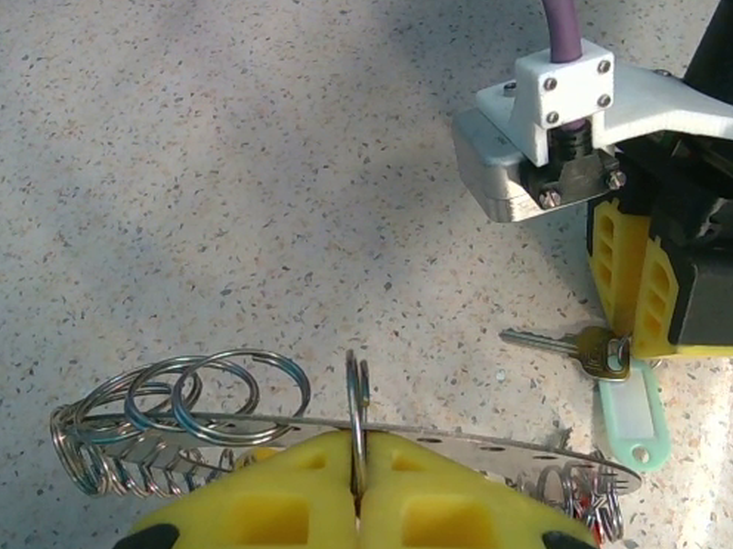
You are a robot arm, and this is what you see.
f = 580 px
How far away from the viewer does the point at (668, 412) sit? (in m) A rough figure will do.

0.24m.

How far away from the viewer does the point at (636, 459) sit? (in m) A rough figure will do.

0.23m.

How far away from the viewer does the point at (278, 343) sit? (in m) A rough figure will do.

0.25m.

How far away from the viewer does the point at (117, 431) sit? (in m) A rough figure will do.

0.12m.

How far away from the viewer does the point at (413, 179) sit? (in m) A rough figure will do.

0.29m.

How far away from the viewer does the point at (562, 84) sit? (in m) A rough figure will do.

0.14m.

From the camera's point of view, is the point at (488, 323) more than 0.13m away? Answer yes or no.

Yes.

